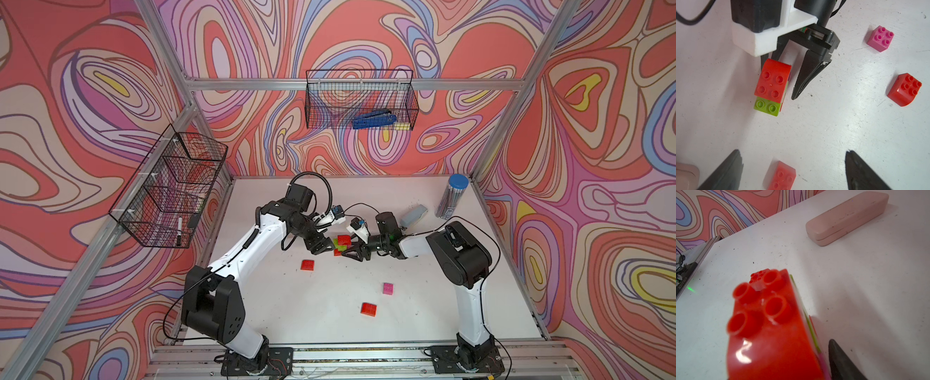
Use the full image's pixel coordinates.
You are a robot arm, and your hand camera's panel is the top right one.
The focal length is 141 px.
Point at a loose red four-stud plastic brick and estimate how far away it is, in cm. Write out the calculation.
Location: (781, 180)
Opposite edges: (772, 177), (792, 185)
Size in pixels = √((792 - 772)² + (185 - 177)²) = 22 px
True size ≈ 3.2 cm
Distance = focal length × true size / size in pixels = 141 × 3.2 / 22 = 20.5 cm
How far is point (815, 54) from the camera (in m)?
0.180
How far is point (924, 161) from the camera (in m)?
0.247
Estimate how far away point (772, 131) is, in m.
0.245
